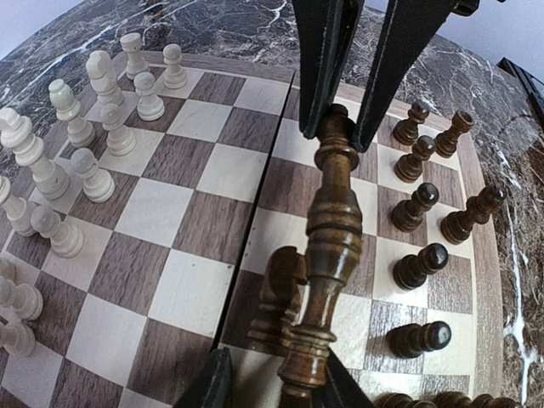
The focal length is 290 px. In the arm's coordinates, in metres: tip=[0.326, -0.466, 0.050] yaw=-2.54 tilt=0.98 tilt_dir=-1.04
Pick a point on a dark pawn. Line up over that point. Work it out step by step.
Dark pawn: pixel (406, 214)
Spot straight below the gripper: (271, 360)
Error right in the picture: about 0.065 m
Error up in the picture: about 0.060 m
Picture right, in the arm's axes = (cos(yaw), sin(yaw)) = (cos(-2.54), sin(-2.54)) = (-0.824, -0.566)
Picture up, in the arm's axes = (-sin(yaw), cos(yaw)) = (0.566, -0.824)
Move = error right * picture right + error up * picture up = 0.065 * (-0.824, -0.566) + 0.060 * (0.566, -0.824) = (-0.020, -0.086) m
Target = tip + move = (0.326, -0.466) + (-0.020, -0.086) = (0.306, -0.552) m
Length of the move = sqrt((-0.020)^2 + (-0.086)^2) = 0.088 m
Already lined up (within 0.02 m)? 0.088 >= 0.02, so no
